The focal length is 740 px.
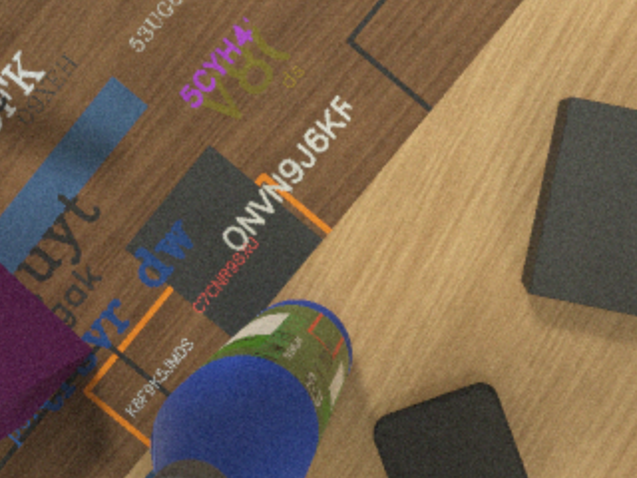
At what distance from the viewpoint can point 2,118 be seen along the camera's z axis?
17.39 inches

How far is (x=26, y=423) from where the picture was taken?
0.46 meters

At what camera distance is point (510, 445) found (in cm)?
40.8

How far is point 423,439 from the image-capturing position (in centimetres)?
41.6

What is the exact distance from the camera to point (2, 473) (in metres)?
0.47

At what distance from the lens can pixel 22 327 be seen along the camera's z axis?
0.42 metres

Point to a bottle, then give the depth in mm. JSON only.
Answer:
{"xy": [239, 433], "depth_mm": 272}

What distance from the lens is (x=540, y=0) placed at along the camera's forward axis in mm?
384
